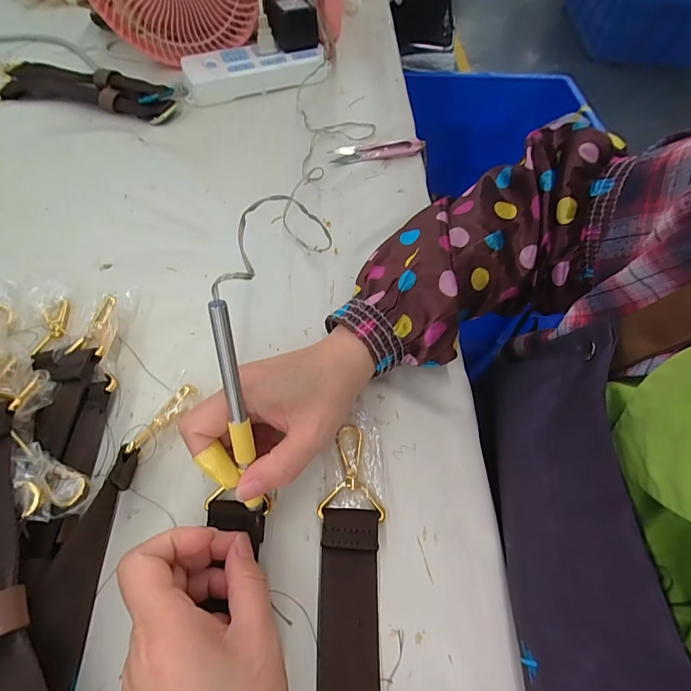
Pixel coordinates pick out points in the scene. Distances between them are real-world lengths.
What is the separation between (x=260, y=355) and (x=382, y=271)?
11.7cm

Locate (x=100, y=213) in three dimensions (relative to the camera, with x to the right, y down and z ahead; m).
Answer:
(-0.247, -0.133, 0.393)

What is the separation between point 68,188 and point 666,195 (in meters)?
0.517

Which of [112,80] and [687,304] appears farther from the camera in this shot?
[112,80]

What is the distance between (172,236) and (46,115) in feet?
0.913

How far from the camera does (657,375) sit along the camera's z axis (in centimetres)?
19.3

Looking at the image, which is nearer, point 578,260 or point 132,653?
point 132,653

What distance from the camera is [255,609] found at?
189mm

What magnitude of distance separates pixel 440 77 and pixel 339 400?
4.241 feet

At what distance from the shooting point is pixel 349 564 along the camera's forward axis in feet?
0.752

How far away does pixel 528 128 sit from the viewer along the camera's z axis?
1291 mm

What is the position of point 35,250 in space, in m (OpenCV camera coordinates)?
(-0.292, -0.089, 0.367)

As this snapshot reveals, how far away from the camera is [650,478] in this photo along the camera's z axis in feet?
0.608

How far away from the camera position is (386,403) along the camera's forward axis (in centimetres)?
28.9

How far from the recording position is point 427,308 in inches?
10.22

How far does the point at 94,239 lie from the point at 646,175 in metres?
0.444

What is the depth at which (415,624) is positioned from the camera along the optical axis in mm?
221

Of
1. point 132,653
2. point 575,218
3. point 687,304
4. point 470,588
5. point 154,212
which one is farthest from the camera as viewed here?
point 154,212

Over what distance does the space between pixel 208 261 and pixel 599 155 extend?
0.320 m

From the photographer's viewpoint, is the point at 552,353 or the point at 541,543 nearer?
the point at 541,543

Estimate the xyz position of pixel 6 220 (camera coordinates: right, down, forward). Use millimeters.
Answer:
(-338, -125, 389)

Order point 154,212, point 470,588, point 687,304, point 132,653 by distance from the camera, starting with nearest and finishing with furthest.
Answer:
point 132,653
point 687,304
point 470,588
point 154,212

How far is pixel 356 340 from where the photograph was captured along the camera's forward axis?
25.7 centimetres
